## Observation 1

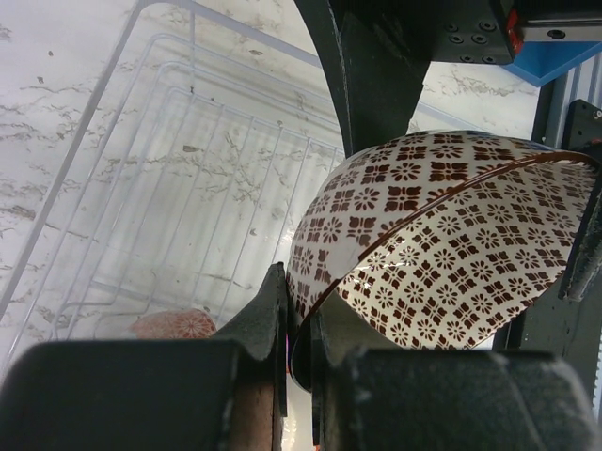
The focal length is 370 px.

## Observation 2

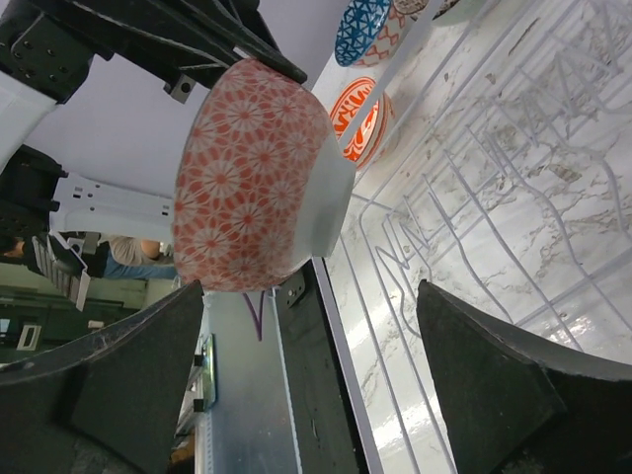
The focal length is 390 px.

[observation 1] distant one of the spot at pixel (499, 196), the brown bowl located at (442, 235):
the brown bowl located at (442, 235)
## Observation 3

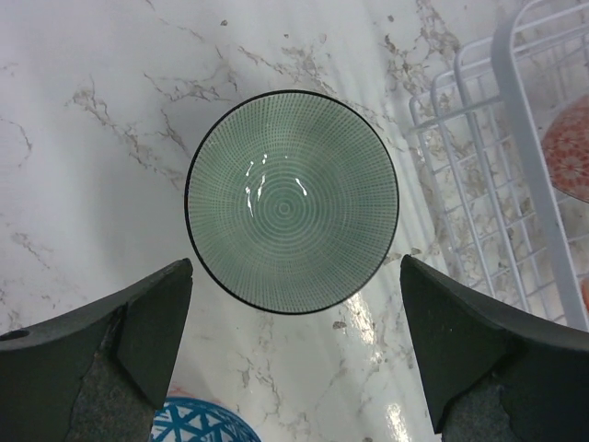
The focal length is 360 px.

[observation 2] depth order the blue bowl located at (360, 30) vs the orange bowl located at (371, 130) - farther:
the blue bowl
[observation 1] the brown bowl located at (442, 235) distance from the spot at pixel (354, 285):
0.046m
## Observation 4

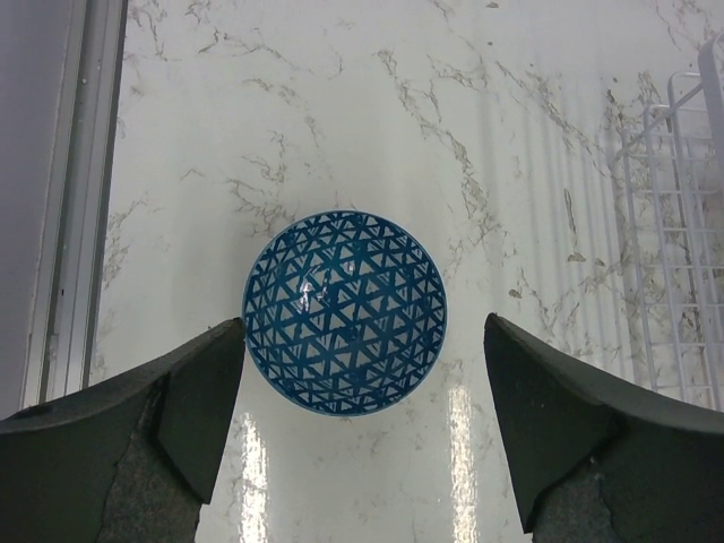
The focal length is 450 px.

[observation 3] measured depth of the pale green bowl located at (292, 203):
0.228m
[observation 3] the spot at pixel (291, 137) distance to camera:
0.212m
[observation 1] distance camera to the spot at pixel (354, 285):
0.169m
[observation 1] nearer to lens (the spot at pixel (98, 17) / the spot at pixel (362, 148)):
the spot at pixel (362, 148)
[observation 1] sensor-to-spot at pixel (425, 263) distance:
0.173m
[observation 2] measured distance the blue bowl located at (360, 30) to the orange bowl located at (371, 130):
0.212m
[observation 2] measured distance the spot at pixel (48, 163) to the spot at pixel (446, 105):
0.461m
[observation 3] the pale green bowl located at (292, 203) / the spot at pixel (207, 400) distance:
0.138m
